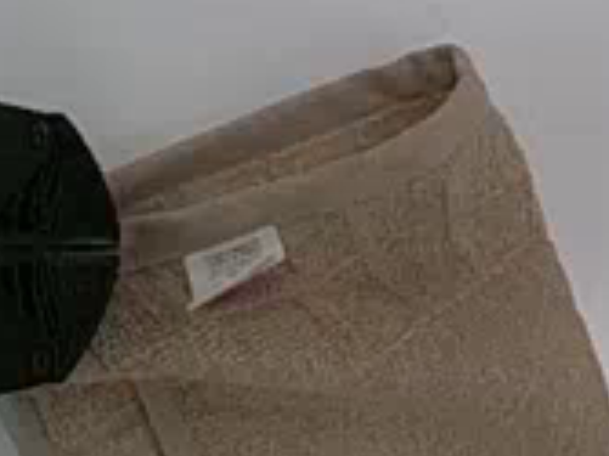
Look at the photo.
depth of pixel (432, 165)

The camera is 0.222 meters from pixel (432, 165).

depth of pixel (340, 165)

The camera is 0.217 meters from pixel (340, 165).

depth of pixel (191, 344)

The camera is 0.218 meters from pixel (191, 344).

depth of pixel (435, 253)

The camera is 0.233 meters from pixel (435, 253).

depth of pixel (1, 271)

The camera is 0.155 meters from pixel (1, 271).

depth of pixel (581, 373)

The camera is 0.272 meters from pixel (581, 373).

